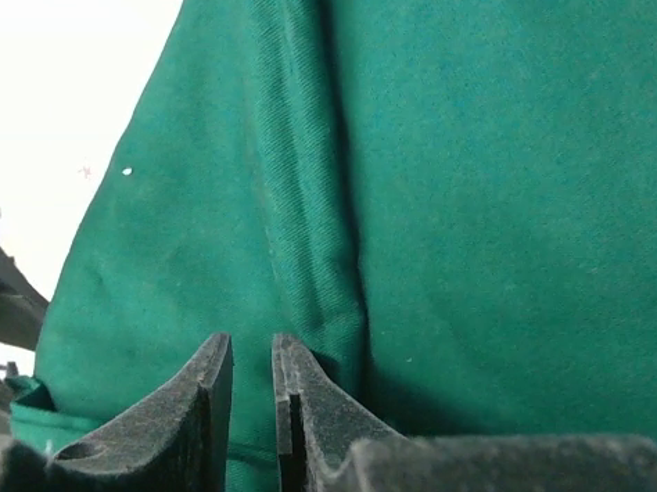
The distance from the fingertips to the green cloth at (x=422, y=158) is 0.067 metres.
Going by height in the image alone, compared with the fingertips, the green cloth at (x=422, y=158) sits higher.
